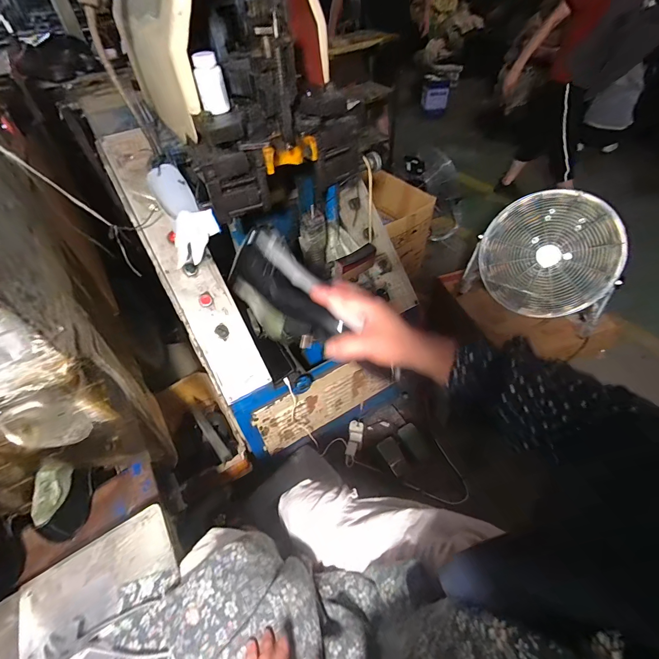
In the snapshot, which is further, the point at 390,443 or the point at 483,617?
the point at 390,443

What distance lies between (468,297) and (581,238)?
0.50m

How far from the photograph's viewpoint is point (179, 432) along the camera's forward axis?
1.31m

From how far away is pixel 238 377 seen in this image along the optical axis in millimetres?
895

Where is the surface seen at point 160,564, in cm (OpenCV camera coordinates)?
(-27.2, 37.9, 55.6)

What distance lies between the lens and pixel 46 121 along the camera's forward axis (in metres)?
1.41

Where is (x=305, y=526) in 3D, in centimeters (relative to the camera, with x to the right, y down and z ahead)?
(-4.5, 36.4, 63.7)

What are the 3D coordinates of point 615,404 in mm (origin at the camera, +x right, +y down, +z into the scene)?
(296, 78, 357)

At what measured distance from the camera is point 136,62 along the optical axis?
892mm

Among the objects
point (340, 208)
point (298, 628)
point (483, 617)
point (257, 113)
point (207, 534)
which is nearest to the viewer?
point (483, 617)

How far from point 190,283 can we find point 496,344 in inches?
54.58

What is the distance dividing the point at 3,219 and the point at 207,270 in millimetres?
422

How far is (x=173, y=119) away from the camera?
0.82m

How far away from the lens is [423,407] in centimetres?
147.7

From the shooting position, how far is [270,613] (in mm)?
474

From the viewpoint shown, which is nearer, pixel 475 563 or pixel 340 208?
pixel 475 563

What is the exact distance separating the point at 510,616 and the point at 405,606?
221 millimetres

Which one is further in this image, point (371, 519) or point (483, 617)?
point (371, 519)

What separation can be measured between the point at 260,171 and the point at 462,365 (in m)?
0.56

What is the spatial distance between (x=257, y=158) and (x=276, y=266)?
354mm

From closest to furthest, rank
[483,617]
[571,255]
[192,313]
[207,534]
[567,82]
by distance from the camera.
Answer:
[483,617] < [207,534] < [192,313] < [571,255] < [567,82]

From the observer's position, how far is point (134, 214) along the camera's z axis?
88.1cm

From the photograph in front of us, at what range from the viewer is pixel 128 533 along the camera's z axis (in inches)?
23.04
